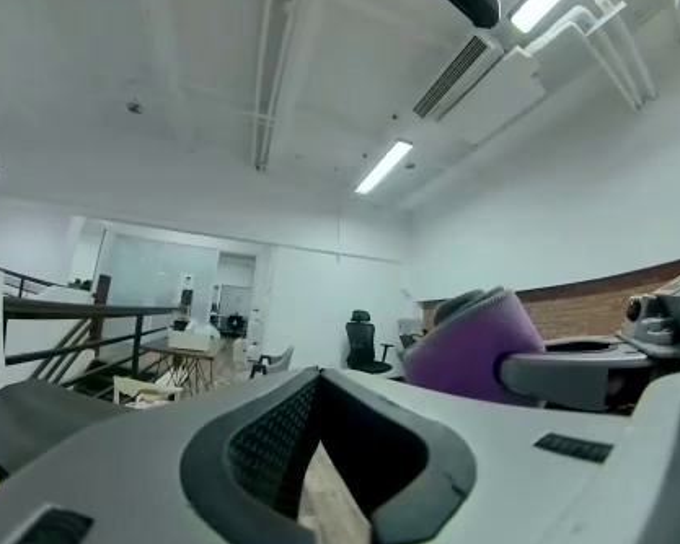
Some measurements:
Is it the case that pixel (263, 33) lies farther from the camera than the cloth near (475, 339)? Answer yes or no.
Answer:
Yes
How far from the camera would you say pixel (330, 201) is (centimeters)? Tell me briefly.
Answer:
Along the camera's viewing axis, pixel (330, 201) is 403.3 centimeters out.
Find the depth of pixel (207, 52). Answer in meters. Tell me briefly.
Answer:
Seen from the camera, pixel (207, 52) lies at a depth of 1.717 meters.
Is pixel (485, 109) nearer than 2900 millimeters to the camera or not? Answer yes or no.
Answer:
Yes
